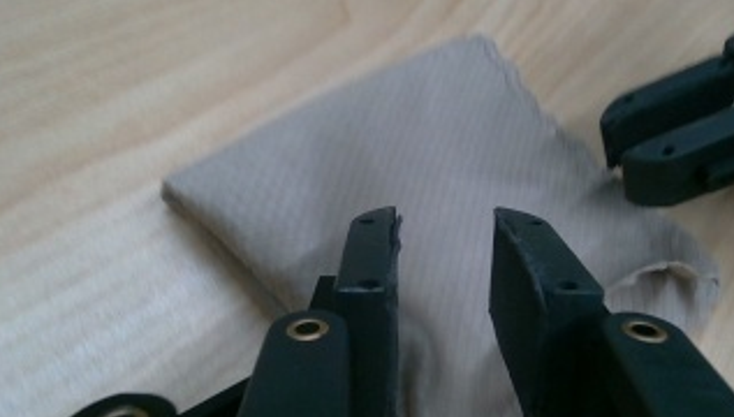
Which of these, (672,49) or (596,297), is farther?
(672,49)

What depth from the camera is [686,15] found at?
0.838ft

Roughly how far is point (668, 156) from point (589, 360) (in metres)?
0.09

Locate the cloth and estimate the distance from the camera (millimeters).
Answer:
(392, 140), 155 millimeters

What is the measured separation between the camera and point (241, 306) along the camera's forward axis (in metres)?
0.12

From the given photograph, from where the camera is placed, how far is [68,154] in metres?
0.14

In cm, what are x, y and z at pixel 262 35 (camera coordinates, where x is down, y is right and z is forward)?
(-6.0, -3.6, 17.9)

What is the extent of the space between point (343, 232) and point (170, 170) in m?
0.06

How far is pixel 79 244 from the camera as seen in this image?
5.00 inches

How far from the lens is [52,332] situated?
11.5 cm

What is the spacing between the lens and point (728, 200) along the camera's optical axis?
0.19 meters

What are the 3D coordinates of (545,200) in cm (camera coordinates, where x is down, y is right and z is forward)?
(-0.3, 5.9, 16.4)

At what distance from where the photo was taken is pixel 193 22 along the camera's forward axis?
176 mm

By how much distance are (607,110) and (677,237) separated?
0.05 metres

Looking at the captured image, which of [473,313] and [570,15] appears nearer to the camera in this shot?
[473,313]

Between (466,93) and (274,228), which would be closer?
(274,228)

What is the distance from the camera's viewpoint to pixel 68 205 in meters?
0.13

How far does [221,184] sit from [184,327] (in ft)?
0.12
